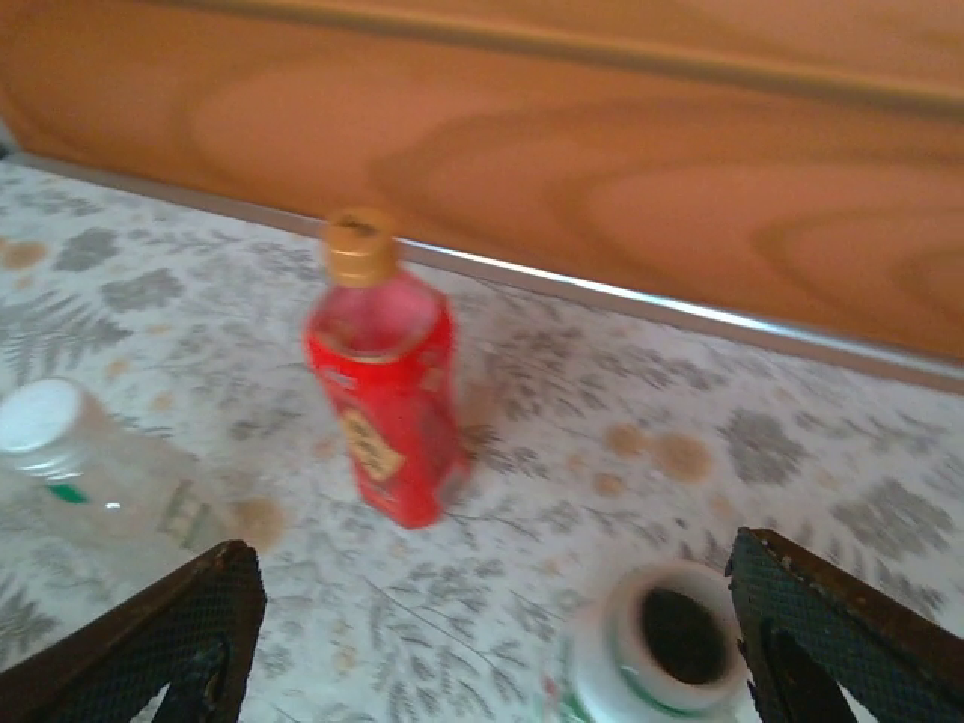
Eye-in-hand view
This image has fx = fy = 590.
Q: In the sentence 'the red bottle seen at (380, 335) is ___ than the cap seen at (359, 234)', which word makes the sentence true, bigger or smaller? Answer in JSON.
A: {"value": "bigger"}
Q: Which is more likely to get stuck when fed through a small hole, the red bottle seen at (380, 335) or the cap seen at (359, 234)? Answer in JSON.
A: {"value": "the red bottle"}
